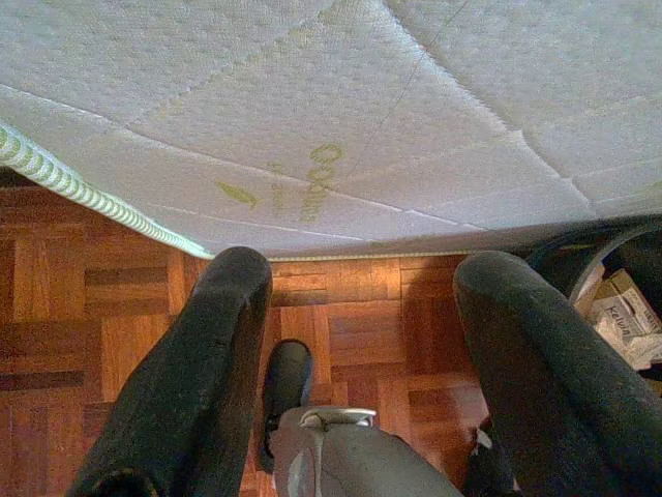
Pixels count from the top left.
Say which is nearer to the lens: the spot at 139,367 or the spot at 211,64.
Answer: The spot at 139,367
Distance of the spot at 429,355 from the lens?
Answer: ~69.1 cm
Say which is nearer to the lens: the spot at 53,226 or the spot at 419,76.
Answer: The spot at 419,76
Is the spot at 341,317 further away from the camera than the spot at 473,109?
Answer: Yes
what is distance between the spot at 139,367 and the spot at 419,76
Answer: ~11.5 cm
